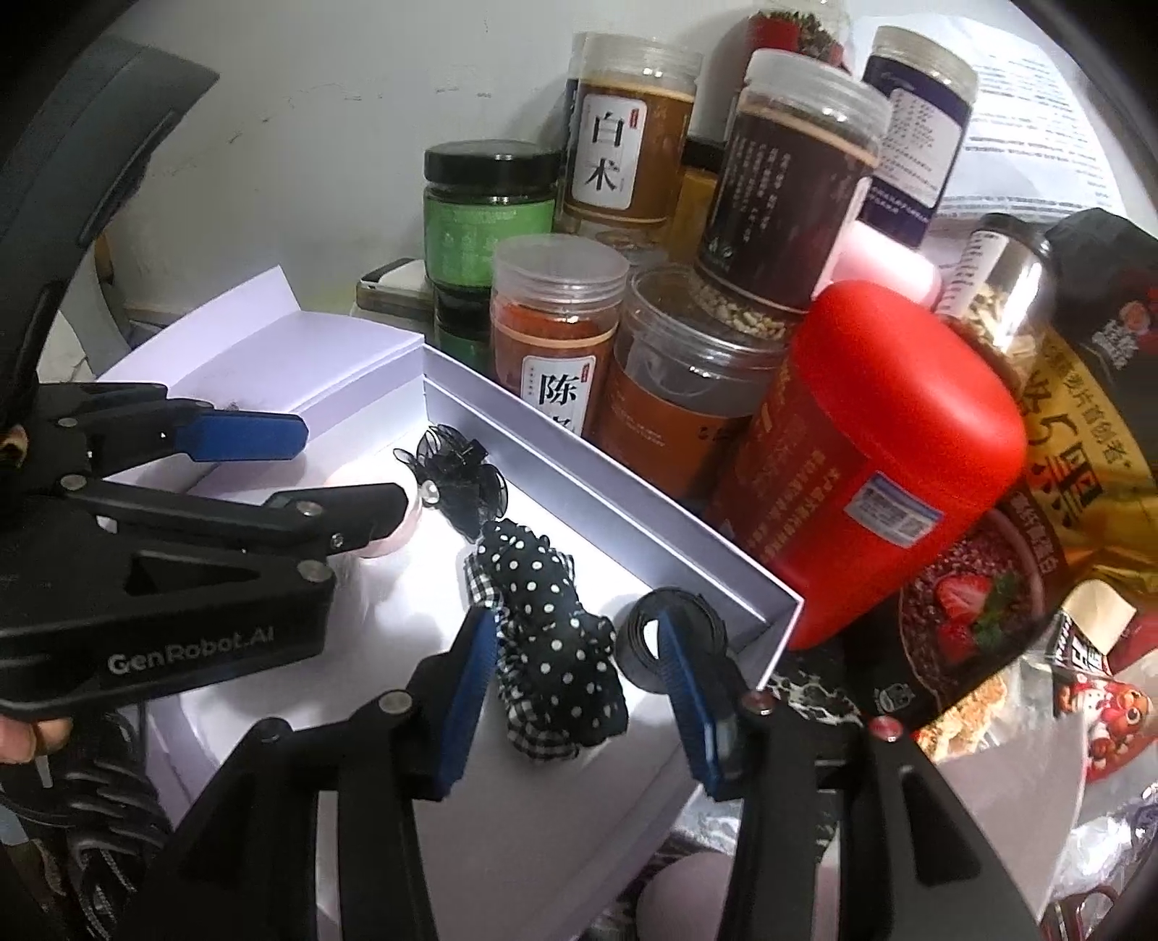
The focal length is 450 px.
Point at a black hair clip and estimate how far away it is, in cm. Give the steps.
Pixel: (452, 472)
Edge pixels: (422, 502), (485, 462)
Apparent span = √((485 - 422)² + (502 - 462)²) = 75 px
Real span ≈ 3.7 cm
Depth = focal length × real span / apparent span = 450 × 3.7 / 75 = 22.2 cm
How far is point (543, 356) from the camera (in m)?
0.19
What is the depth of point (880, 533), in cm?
12.6
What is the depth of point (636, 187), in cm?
17.9
